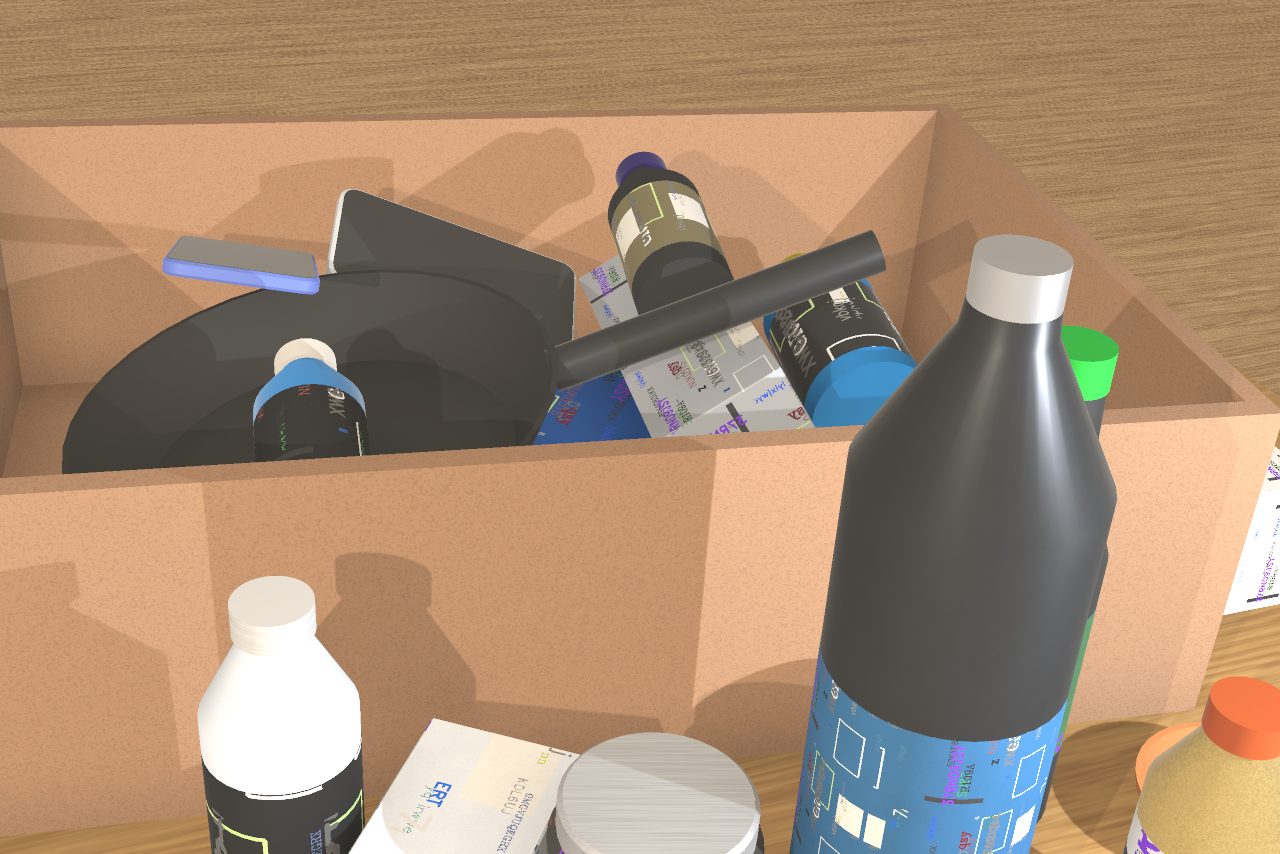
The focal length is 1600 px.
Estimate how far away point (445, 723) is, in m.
0.649
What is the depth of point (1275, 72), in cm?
427.4
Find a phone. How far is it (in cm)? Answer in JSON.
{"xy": [242, 265], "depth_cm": 79.5}
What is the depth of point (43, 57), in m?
3.803
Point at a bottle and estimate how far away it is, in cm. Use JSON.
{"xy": [959, 582], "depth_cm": 49.9}
